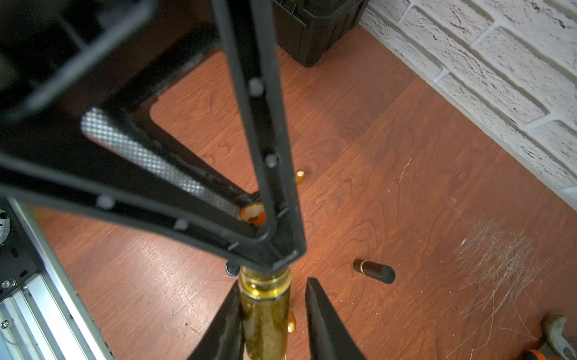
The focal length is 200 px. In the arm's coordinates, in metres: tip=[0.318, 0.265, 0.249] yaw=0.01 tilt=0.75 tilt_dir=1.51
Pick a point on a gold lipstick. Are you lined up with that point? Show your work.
Gold lipstick: at (266, 314)
Spot straight below the gripper: (280, 292)
Error right in the picture ≈ -0.007 m
Error up in the picture ≈ -0.002 m
Picture right, in the arm's axes = (cos(yaw), sin(yaw)) = (cos(0.01), sin(0.01)) = (1.000, 0.010)
Picture up, in the arm's axes = (-sin(yaw), cos(yaw)) = (-0.010, 1.000)
Move = error right × picture right + error up × picture up = -0.007 × (1.000, 0.010) + (-0.002) × (-0.010, 1.000) = (-0.007, -0.002) m
Target = tip + move = (0.318, 0.265) + (-0.007, -0.002) = (0.311, 0.263) m
Length of the move = √((-0.007)² + (-0.002)²) = 0.007 m
Lined up (within 0.02 m)? 0.007 < 0.02, so yes
